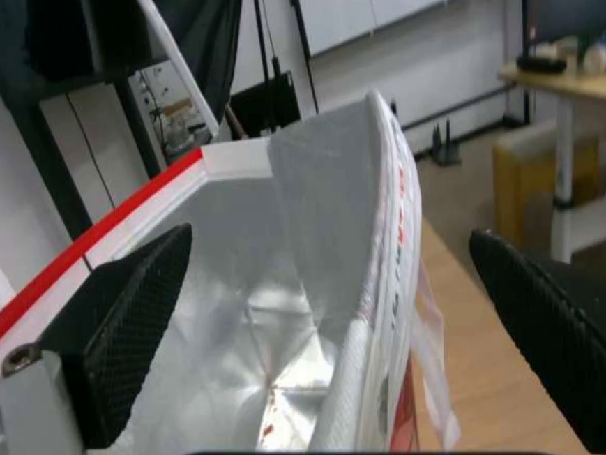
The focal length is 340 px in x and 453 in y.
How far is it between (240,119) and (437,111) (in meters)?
1.596

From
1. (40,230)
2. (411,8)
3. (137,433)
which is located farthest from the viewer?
(411,8)

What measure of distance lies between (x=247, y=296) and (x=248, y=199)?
0.097m

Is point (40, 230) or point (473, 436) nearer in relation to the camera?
point (473, 436)

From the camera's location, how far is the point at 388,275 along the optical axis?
0.431ft

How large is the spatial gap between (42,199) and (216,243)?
2.232ft

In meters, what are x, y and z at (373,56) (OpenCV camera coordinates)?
(0.537, -0.984, 2.590)

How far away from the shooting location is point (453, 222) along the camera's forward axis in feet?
6.761

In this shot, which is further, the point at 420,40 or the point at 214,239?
the point at 420,40

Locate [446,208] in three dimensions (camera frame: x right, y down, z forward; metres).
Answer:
(0.924, -0.091, 2.194)

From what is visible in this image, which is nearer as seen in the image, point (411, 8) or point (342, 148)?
point (342, 148)

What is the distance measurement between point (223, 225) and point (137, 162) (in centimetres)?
96.5

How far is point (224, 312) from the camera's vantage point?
39.5 centimetres

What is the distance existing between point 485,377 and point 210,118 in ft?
3.110

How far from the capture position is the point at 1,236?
689 millimetres

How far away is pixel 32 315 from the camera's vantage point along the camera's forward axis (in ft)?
0.758

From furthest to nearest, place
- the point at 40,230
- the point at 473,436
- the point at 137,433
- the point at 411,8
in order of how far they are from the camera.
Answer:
the point at 411,8 → the point at 40,230 → the point at 473,436 → the point at 137,433

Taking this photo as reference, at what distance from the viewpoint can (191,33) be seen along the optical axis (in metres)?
1.041

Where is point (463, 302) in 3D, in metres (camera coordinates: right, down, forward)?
(0.233, 0.082, 0.496)

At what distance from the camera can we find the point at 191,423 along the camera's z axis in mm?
353

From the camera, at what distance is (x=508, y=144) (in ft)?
5.054

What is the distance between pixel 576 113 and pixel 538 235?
0.878 m

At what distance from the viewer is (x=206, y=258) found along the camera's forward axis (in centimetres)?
37.2
